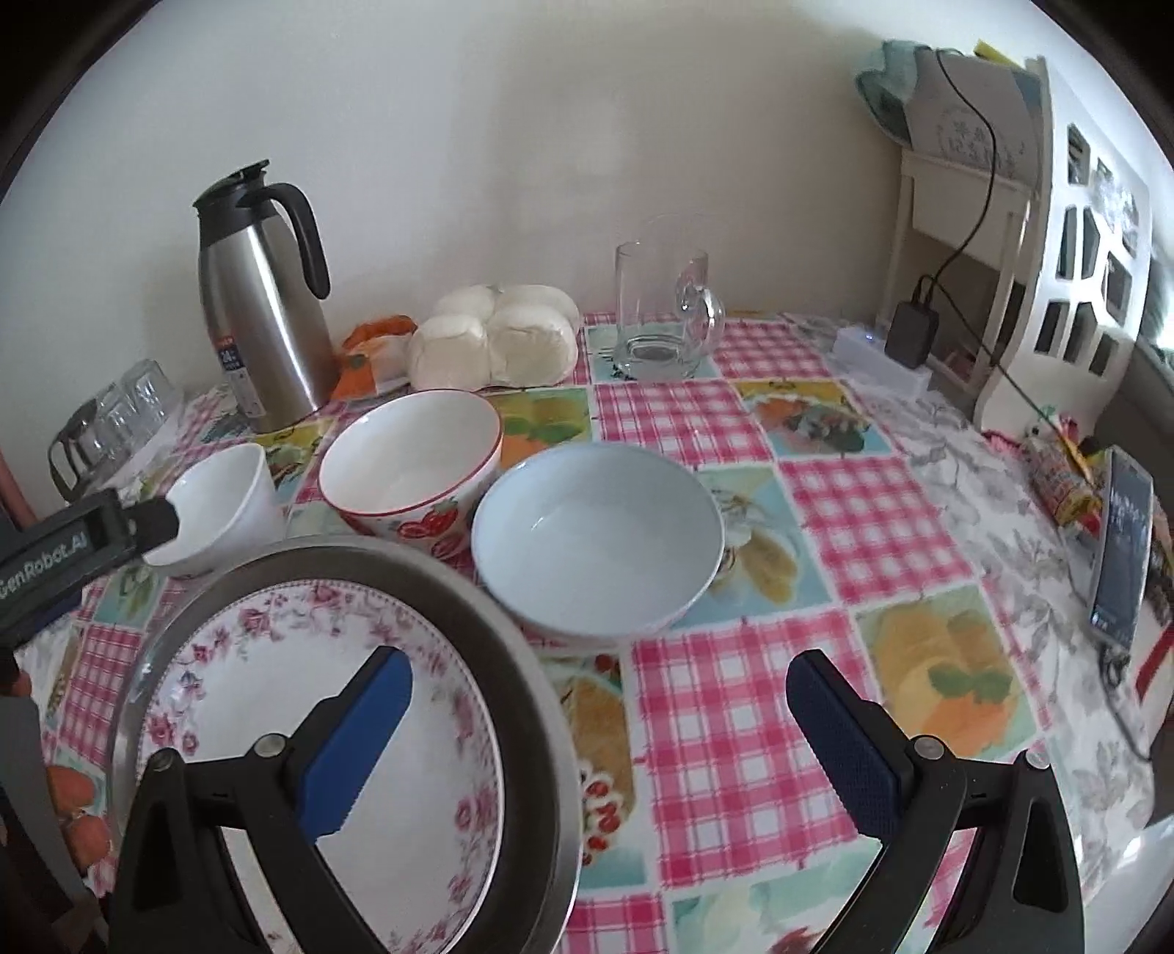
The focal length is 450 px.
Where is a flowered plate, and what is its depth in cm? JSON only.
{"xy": [413, 856], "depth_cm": 12.4}
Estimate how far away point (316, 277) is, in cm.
30.0
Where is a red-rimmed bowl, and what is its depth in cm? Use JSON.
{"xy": [409, 472], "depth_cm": 28.5}
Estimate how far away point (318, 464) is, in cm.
33.2
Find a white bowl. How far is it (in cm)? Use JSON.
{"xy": [593, 541], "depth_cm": 23.1}
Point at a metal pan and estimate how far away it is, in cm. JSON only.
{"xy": [527, 896], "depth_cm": 10.1}
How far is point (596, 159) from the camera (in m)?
0.404
